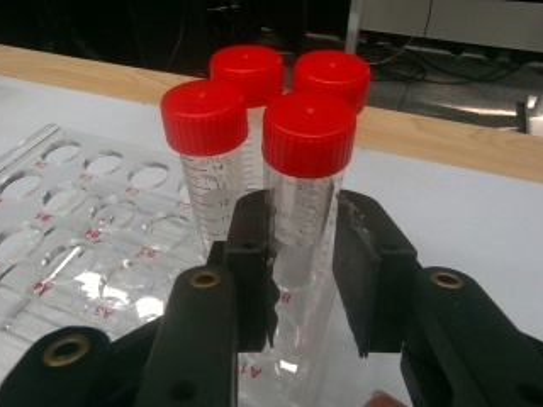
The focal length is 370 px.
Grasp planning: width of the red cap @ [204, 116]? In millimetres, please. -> 20
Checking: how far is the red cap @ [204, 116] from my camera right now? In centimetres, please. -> 8.4
